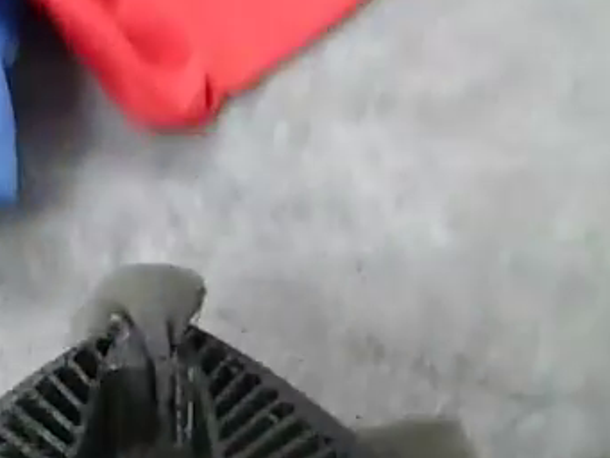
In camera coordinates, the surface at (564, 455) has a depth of 205 millimeters.
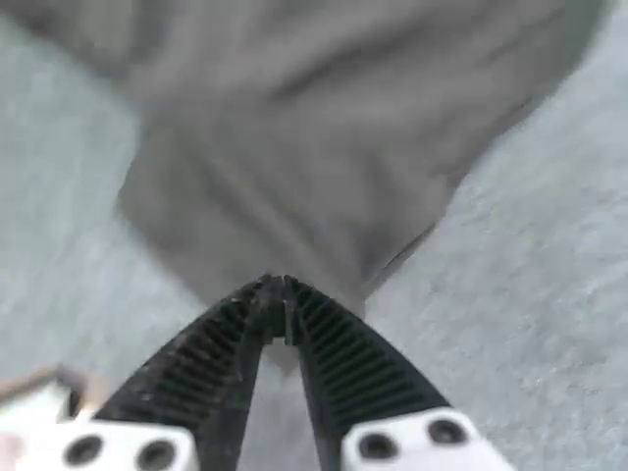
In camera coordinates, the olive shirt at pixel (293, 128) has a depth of 189 millimeters.
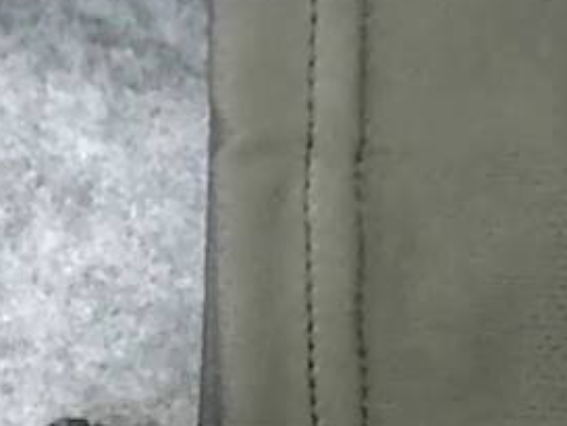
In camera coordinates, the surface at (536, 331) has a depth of 125 millimeters.
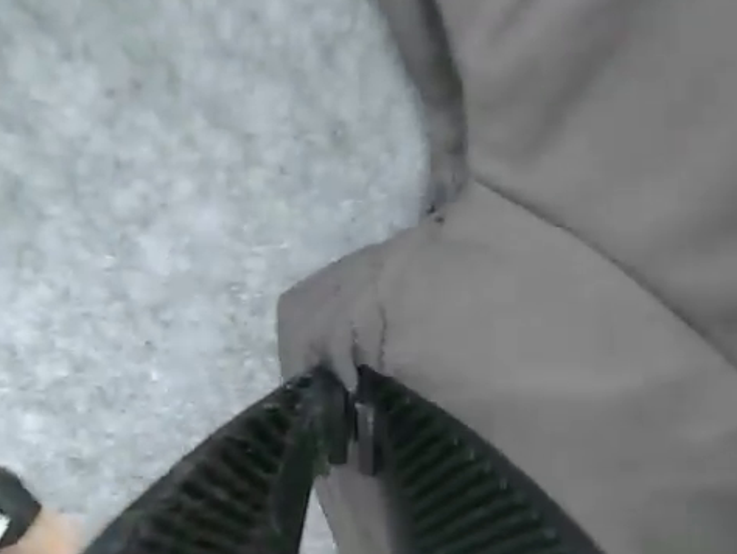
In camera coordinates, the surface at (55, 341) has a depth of 140 millimeters.
